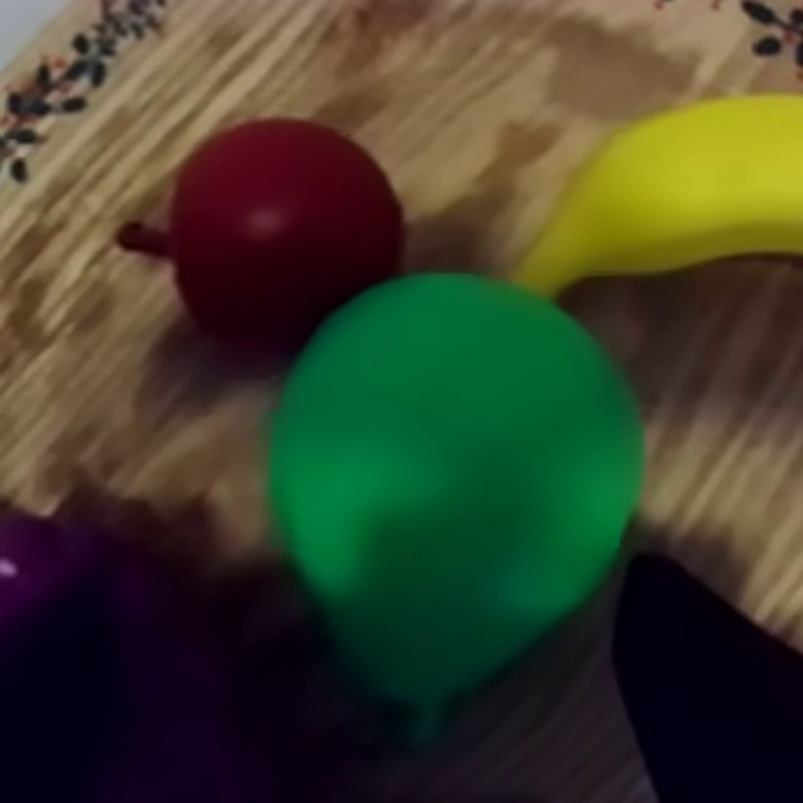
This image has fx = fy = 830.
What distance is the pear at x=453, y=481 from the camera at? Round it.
The z-distance from the camera to the pear at x=453, y=481 is 12 centimetres.
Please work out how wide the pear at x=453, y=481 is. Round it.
The pear at x=453, y=481 is approximately 6 centimetres in width.
